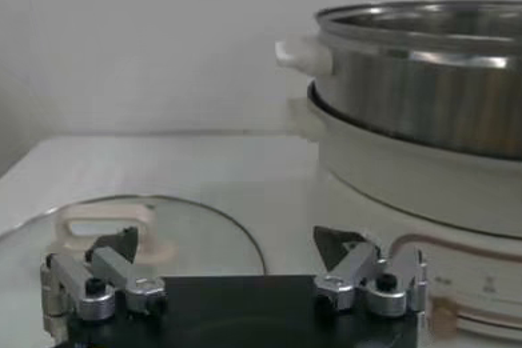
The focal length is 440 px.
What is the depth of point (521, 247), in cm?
28.5
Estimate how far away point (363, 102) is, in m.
0.323
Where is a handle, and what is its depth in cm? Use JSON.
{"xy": [302, 54], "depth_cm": 36.0}
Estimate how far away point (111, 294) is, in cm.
15.6
